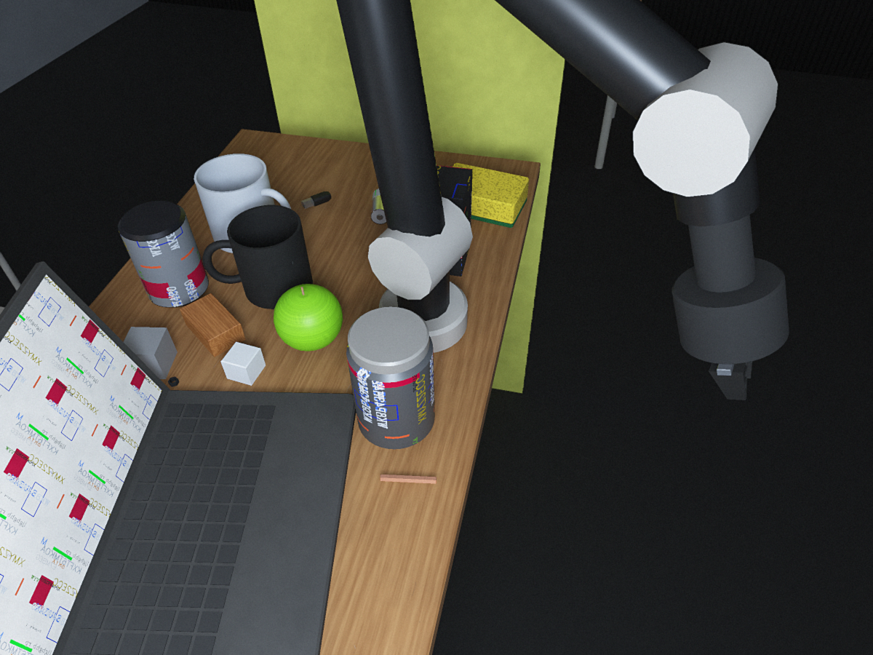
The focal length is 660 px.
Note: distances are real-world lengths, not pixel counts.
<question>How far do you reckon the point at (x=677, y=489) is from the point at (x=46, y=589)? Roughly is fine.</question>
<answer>Approx. 128 centimeters</answer>
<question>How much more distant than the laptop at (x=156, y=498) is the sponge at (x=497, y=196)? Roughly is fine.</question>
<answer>Approx. 28 centimeters</answer>
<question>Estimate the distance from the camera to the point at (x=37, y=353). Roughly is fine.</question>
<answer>Approx. 55 centimeters</answer>
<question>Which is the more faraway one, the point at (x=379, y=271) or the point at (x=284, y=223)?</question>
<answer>The point at (x=284, y=223)</answer>
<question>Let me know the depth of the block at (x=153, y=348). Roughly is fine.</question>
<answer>Approx. 70 centimeters</answer>
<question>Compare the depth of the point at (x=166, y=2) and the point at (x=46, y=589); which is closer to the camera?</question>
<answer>The point at (x=46, y=589)</answer>
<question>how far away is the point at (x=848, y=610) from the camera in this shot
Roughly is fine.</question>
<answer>Approx. 128 centimeters</answer>
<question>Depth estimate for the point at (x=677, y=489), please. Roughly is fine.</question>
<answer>Approx. 147 centimeters</answer>
